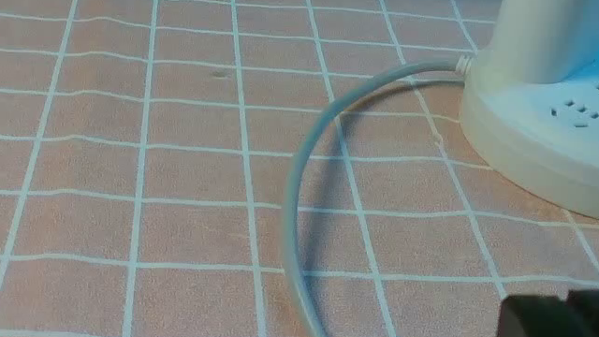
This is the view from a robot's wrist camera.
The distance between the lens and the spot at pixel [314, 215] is 36.1 cm.
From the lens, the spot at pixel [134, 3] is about 49.9 cm away.
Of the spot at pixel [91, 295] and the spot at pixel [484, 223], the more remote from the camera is the spot at pixel [484, 223].
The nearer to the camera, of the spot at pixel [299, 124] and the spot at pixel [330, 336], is the spot at pixel [330, 336].
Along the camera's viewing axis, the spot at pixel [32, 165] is 36.3 cm out.
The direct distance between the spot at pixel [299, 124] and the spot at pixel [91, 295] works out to 15.1 cm.
